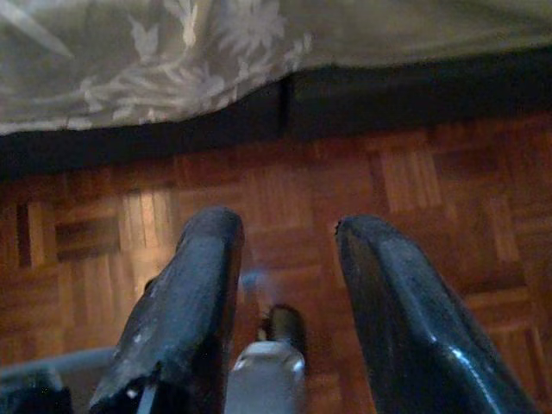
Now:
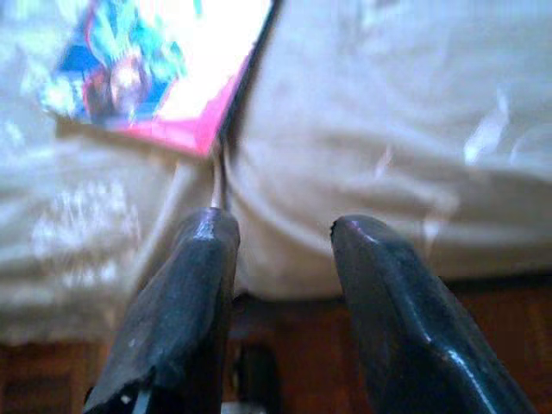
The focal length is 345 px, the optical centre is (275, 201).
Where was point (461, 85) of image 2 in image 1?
out of view
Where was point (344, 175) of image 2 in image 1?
out of view
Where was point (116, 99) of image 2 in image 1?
out of view
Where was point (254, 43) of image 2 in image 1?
out of view
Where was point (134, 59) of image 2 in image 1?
out of view
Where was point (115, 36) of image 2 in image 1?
out of view
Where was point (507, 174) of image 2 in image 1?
out of view
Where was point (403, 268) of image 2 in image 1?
on the gripper
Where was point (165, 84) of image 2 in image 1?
out of view
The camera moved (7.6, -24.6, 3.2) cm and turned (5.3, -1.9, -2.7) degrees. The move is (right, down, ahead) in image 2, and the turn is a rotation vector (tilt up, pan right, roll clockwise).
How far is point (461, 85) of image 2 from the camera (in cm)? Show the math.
Match in image 1: out of view, so can't triangulate
Depth by eye: about 26.6 cm
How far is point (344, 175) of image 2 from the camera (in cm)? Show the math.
Match in image 1: out of view, so can't triangulate
Depth by eye: about 26.2 cm
